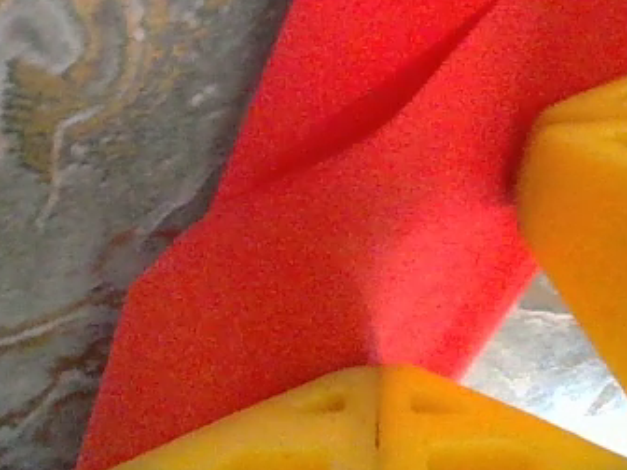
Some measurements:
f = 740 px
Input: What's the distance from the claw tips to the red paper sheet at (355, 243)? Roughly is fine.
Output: roughly 3 cm
